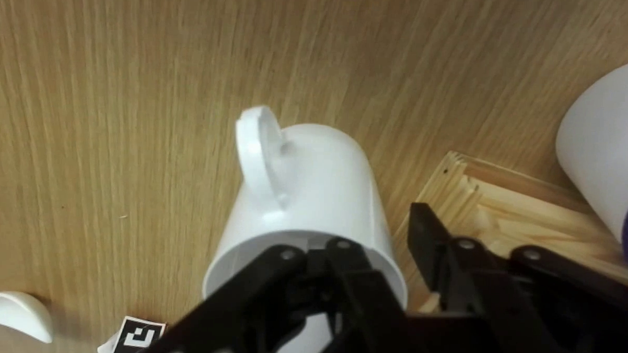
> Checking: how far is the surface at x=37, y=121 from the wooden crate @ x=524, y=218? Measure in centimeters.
22.6 cm
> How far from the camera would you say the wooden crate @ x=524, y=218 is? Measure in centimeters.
15.8 cm
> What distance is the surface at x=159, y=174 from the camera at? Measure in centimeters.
20.2 cm
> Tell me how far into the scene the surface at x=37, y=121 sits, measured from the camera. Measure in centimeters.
18.5 cm
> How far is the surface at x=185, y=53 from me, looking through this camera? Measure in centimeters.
16.6 cm
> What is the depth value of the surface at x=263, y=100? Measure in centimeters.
17.7 cm
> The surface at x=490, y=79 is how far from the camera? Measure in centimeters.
16.9 cm
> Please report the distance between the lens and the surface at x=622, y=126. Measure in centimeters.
15.0 cm
